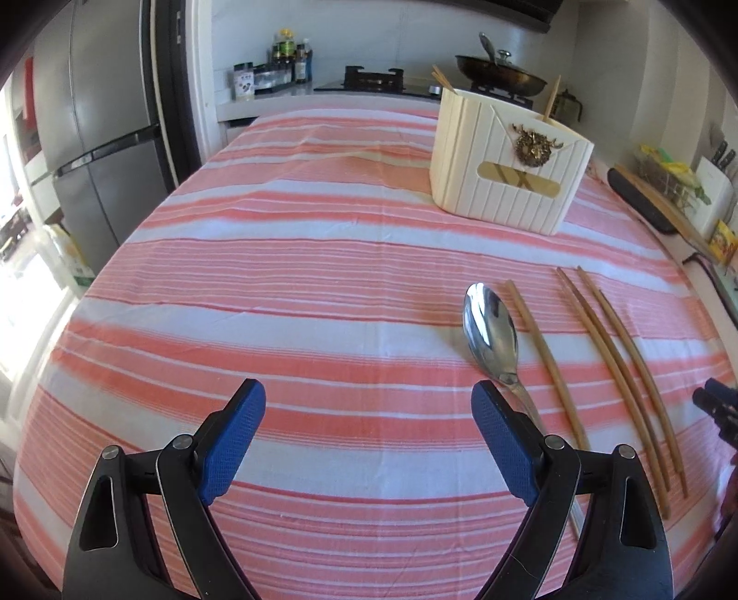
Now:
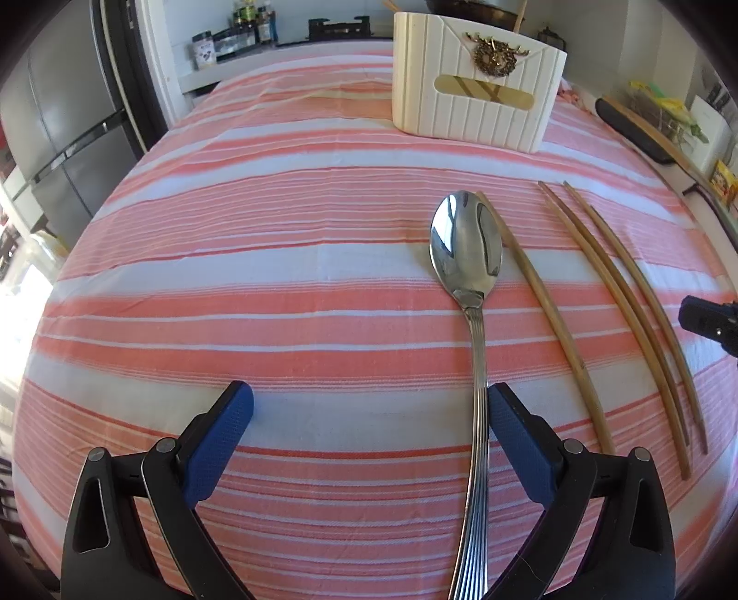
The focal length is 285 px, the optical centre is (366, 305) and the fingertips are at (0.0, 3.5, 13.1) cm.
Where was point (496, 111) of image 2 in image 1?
[527, 197]
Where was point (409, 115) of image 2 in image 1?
[450, 195]
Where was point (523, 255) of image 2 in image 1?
[541, 339]
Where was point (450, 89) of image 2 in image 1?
[490, 175]
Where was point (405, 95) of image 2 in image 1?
[449, 176]
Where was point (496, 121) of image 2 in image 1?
[525, 207]
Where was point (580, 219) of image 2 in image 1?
[588, 303]
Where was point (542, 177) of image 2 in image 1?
[559, 262]
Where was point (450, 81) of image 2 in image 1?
[490, 168]
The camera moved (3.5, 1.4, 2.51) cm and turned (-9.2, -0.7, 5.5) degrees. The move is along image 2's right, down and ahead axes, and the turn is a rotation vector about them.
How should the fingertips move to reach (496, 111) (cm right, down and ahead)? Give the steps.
Match in image 1: (527, 197)
Lens distortion: too large to triangulate
Depth by eye ≈ 19.4 cm
Right of the camera ≈ 11.8 cm
Down from the camera ≈ -17.6 cm
From the fingertips = (right, down, depth) - fingertips = (11.8, -17.6, 19.4) - (0.0, 3.5, 13.1) = (11.8, -21.1, 6.3) cm
If I closed now, would that point be between the fingertips? no
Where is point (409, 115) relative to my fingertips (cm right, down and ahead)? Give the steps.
Match in image 1: (450, 195)
Lens distortion: significant, but it mostly cancels in the depth
Corrected for the turn = (450, 195) rotated by (9.2, 0.7, -5.5) degrees = (447, 129)
Parallax in x = 447 - 409 = 38 px
Pixels from centre = 447 - 366 = 81 px
Depth = (focal length × move right - pixels from centre × move ahead) / parallax = (285 × 3.5 - 81 × 2.51) / 38 = (997.5 - 203.31) / 38 = 794.19 / 38 = 20.9 cm
Right of the camera ≈ 3.8 cm
Down from the camera ≈ -16.8 cm
From the fingertips = (right, down, depth) - fingertips = (3.8, -16.8, 20.9) - (0.0, 3.5, 13.1) = (3.8, -20.3, 7.8) cm
If I closed now, would that point be between the fingertips? no
